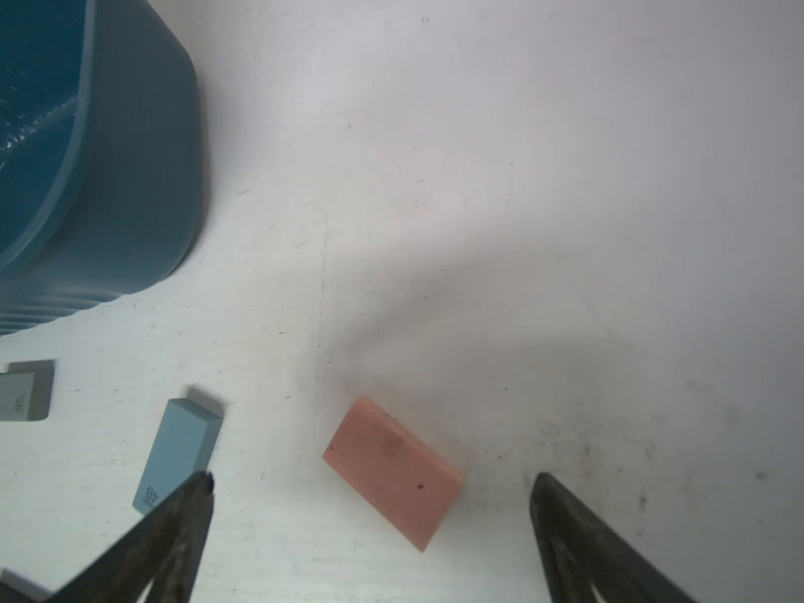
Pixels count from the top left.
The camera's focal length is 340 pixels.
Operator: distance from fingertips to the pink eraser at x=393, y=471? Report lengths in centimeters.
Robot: 2.2 cm
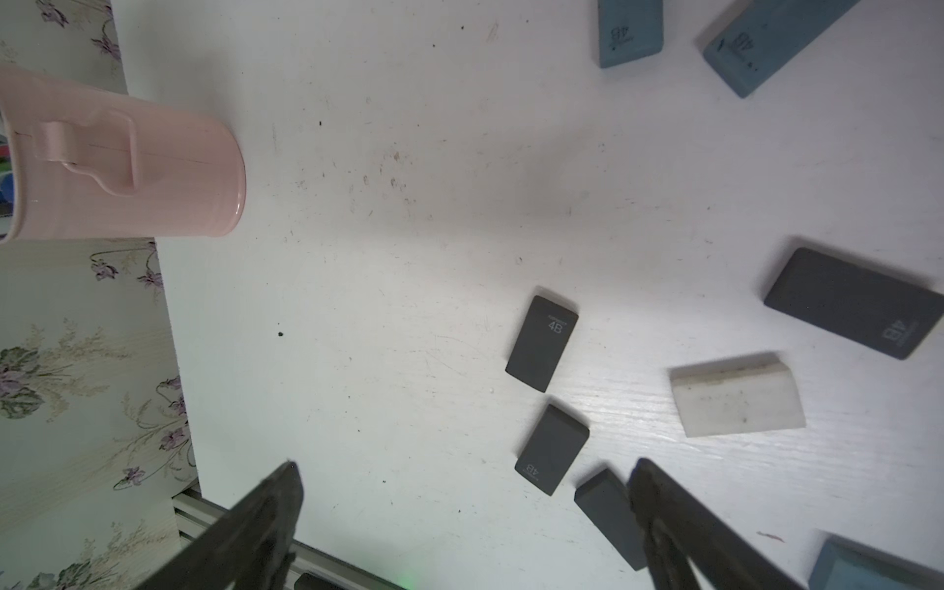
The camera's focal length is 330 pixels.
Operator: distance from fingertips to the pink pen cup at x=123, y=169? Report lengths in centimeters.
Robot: 25.4 cm
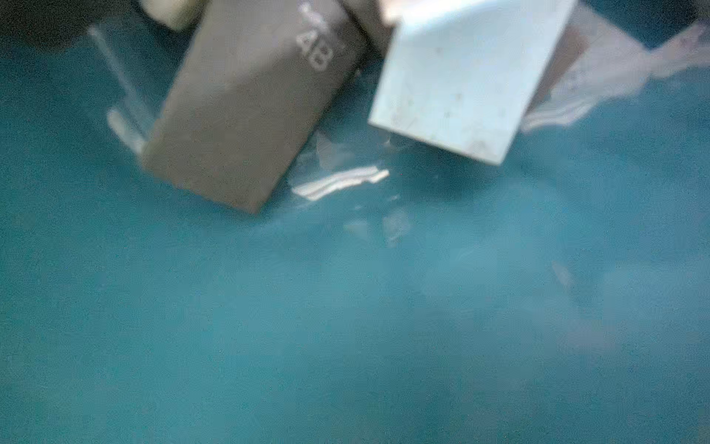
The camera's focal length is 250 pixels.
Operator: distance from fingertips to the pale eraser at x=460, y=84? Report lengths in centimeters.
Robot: 9.1 cm
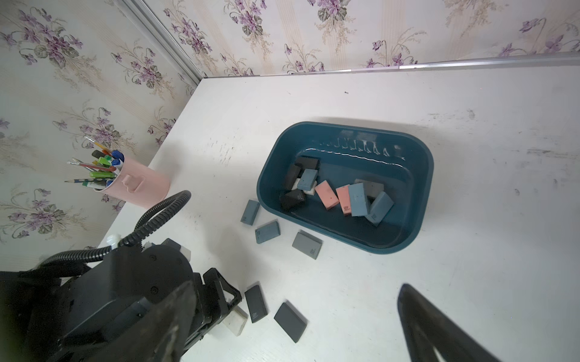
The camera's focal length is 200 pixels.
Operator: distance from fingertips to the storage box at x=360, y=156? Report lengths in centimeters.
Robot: 30.6 cm
